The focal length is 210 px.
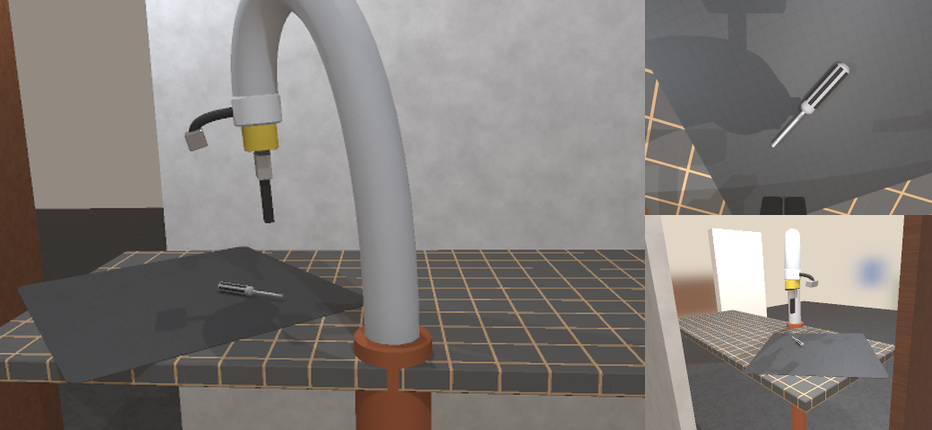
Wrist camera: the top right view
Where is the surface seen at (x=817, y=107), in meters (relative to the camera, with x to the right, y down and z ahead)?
(0.029, 0.000, 0.219)

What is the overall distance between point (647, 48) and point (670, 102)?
5.8 cm

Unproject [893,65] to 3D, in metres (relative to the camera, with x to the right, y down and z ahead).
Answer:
(0.110, -0.044, 0.223)

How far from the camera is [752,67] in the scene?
0.729 feet

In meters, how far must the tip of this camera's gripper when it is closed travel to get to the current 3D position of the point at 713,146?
0.145

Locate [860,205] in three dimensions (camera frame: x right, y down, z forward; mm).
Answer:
(91, 123, 269)

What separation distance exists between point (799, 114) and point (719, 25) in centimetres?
12.0

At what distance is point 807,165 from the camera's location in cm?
25.2

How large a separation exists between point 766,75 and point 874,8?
0.125 meters

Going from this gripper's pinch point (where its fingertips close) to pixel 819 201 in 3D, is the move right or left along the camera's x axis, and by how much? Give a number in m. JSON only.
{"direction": "right", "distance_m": 0.042}

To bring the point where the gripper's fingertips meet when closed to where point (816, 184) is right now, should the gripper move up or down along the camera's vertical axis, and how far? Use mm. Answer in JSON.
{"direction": "down", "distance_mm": 35}

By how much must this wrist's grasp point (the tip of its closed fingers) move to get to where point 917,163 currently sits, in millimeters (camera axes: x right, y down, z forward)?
(155, 7, 125)

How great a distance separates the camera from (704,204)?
26.7 cm

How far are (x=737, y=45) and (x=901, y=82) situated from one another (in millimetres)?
176

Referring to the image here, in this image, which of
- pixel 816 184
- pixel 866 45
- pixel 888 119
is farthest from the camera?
pixel 816 184

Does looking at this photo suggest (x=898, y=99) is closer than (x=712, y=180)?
Yes

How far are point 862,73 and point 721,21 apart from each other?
153mm

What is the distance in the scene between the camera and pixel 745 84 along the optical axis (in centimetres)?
22.7

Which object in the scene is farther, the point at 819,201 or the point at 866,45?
the point at 819,201

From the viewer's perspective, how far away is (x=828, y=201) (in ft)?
0.872

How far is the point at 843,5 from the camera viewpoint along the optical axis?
207mm

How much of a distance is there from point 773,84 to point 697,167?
135 millimetres

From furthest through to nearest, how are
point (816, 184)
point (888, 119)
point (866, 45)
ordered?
1. point (816, 184)
2. point (888, 119)
3. point (866, 45)

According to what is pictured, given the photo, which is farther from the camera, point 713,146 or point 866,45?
point 713,146

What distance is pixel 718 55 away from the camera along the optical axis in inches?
8.61

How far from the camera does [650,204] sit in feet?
0.874

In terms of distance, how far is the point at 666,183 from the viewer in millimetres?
259
